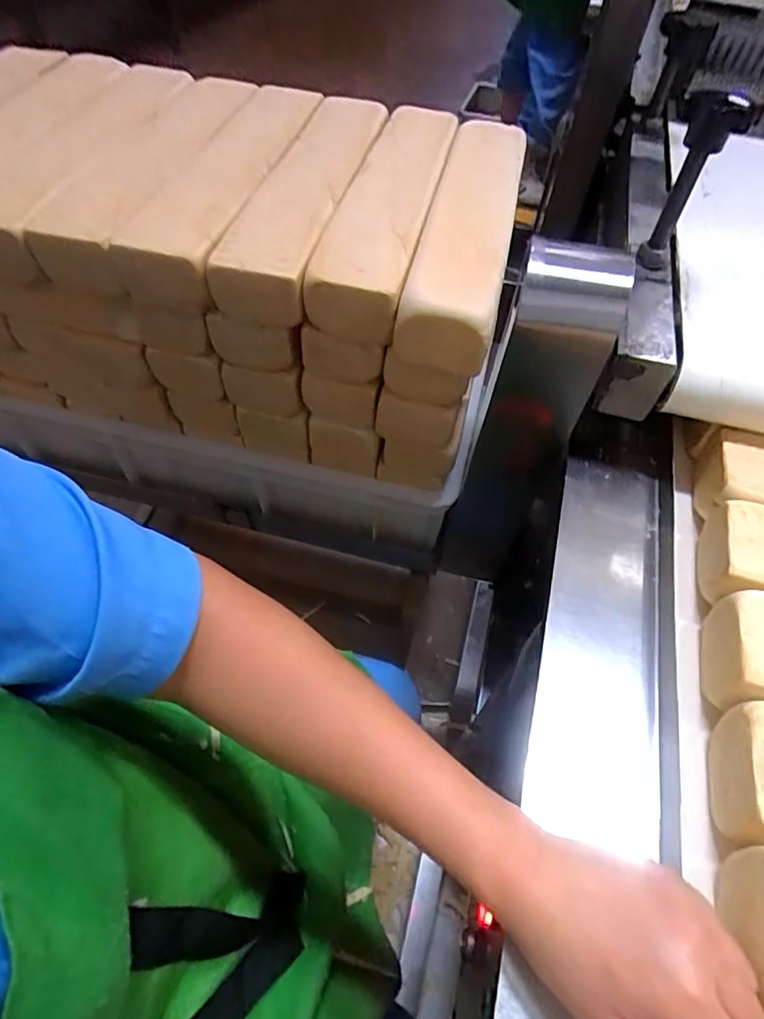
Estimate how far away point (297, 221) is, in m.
0.51
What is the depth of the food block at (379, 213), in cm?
53.3
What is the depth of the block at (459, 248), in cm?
52.0
